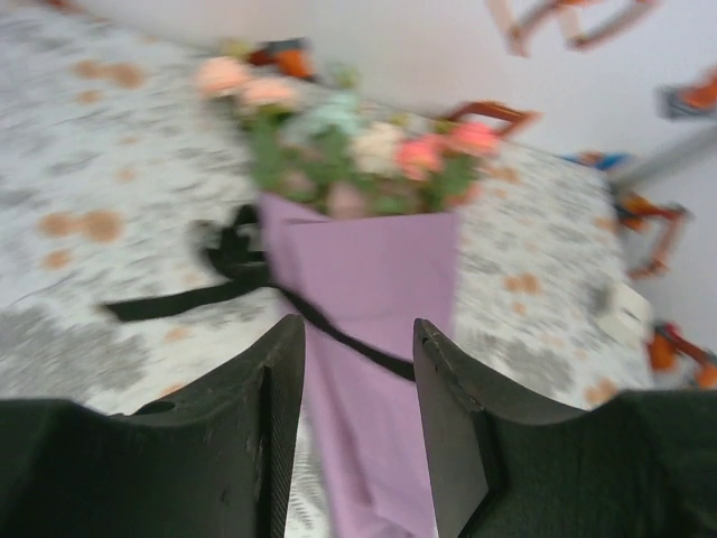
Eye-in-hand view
Lateral avoidance of the purple paper at 379,274: which direction should the gripper move?
left
The purple paper at 379,274 is where the black ribbon at 225,247 has to end up. Which way does it move, left or right?
right
If the gripper moves 20 inches forward, will its fingertips overshoot the black ribbon at 225,247?
yes
